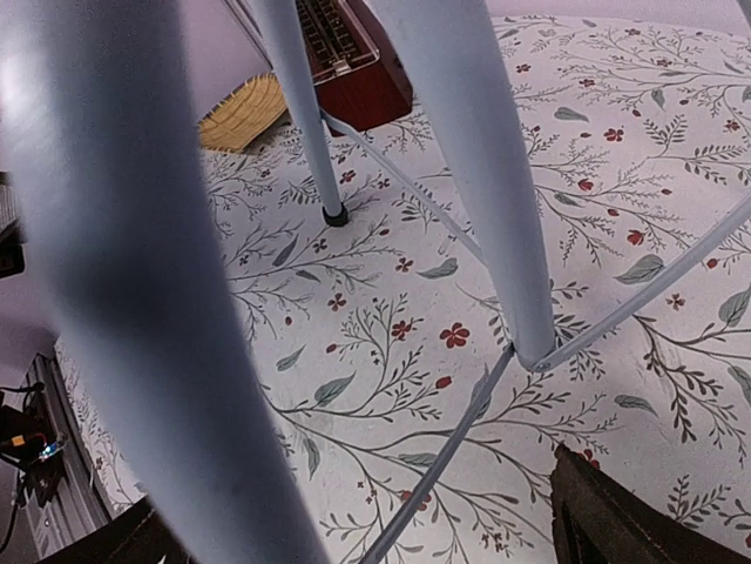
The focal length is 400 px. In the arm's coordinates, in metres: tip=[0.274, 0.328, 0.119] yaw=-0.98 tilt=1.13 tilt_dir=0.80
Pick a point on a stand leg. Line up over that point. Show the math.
Stand leg: at (447, 46)
Going straight down, the gripper lands at: (474, 505)
Gap right in the picture ≈ 0.045 m, ignoring height (the point only appears left of the landing spot because of the viewpoint)
Gap up in the picture ≈ 0.054 m
Picture right, in the arm's axes = (cos(yaw), sin(yaw)) = (cos(-0.98), sin(-0.98)) = (0.557, -0.830)
Picture up, in the arm's axes = (-sin(yaw), cos(yaw)) = (0.830, 0.557)
Move = gap right × picture right + gap up × picture up = 0.045 × (0.557, -0.830) + 0.054 × (0.830, 0.557) = (0.070, -0.007) m
Target = tip + move = (0.274, 0.328) + (0.070, -0.007) = (0.344, 0.321) m
Distance to move = √(0.070² + (-0.007)²) = 0.070 m
Already lined up (within 0.02 m)? 0.070 ≥ 0.02, so no
